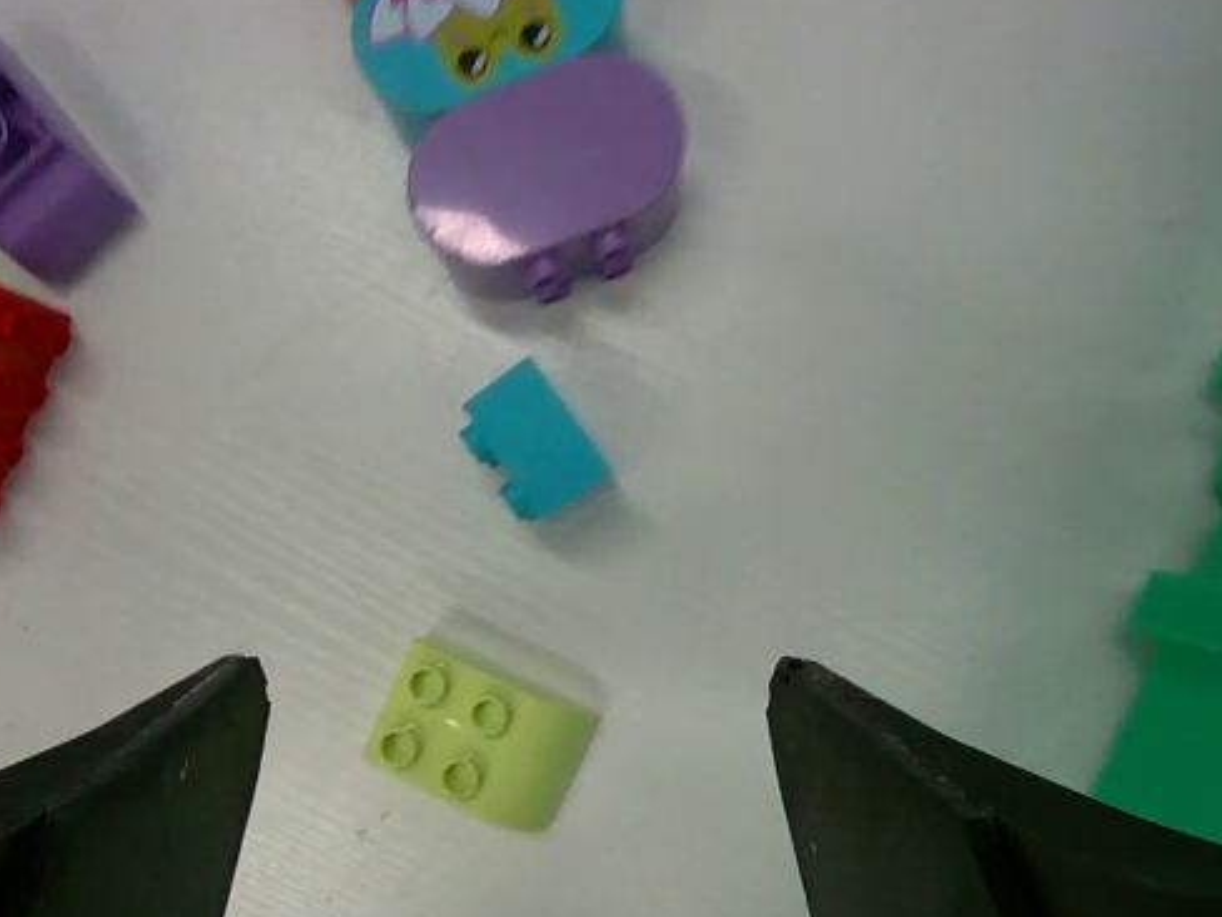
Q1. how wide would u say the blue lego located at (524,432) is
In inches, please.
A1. 0.8 inches

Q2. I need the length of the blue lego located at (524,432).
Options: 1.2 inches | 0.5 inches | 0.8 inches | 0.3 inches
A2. 1.2 inches

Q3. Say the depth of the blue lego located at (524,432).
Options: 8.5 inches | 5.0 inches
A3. 8.5 inches

